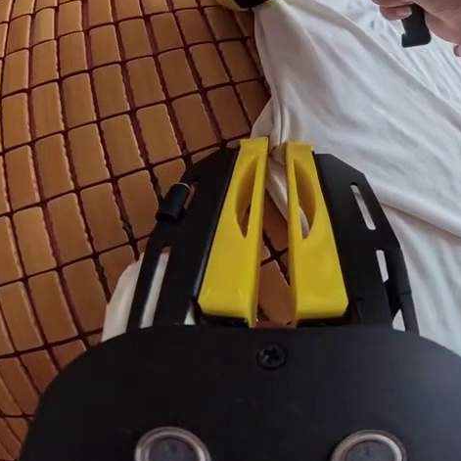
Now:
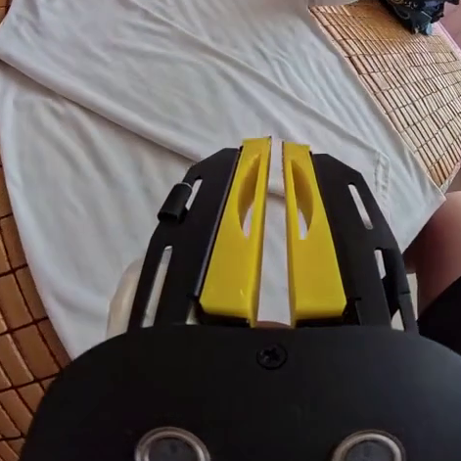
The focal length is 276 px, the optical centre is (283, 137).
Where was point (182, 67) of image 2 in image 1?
[437, 130]
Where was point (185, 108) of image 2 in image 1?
[453, 179]
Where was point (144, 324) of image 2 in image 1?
on the gripper
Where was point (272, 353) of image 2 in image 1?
on the gripper
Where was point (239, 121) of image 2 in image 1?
out of view
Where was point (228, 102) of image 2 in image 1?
out of view
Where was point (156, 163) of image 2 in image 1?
[448, 244]
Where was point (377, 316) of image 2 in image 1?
on the gripper
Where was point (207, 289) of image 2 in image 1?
on the gripper
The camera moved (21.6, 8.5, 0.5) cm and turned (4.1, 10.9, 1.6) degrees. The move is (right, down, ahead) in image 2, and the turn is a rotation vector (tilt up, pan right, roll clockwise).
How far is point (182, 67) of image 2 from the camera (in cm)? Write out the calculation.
Match in image 1: (437, 130)
Lens distortion: too large to triangulate
Depth ≈ 28.0 cm
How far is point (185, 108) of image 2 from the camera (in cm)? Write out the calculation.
Match in image 1: (453, 179)
Lens distortion: too large to triangulate
Depth ≈ 26.0 cm
